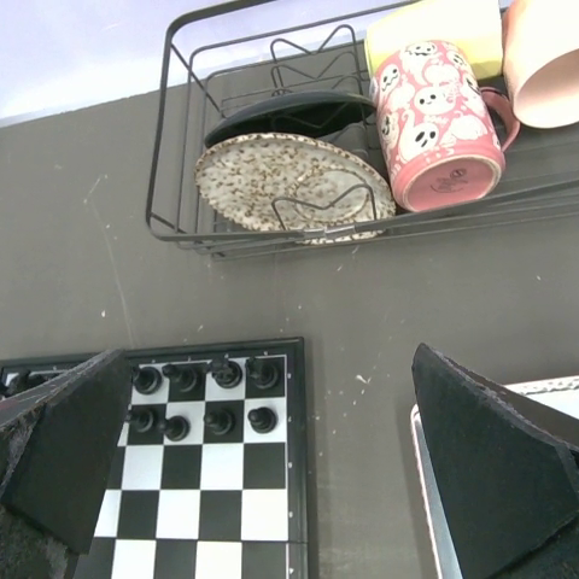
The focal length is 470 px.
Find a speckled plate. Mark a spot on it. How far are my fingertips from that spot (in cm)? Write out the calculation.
Where the fingertips would meet: at (272, 357), depth ≈ 14.9 cm
Speckled plate: at (253, 169), depth ≈ 38.4 cm
Ahead = object depth − fingertip depth = 38.4 − 14.9 = 23.5 cm
Right of the fingertips ≈ -2.1 cm
Down from the fingertips ≈ -12.1 cm
Straight-line distance = √(ahead² + right² + down²) = √(23.5² + (-2.1)² + (-12.1)²) = 26.5 cm
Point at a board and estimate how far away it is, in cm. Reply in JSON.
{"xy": [205, 506], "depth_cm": 37.0}
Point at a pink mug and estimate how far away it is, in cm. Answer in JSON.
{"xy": [444, 151], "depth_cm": 33.5}
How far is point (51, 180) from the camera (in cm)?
58.5
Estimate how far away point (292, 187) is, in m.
0.400
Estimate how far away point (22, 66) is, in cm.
59.0
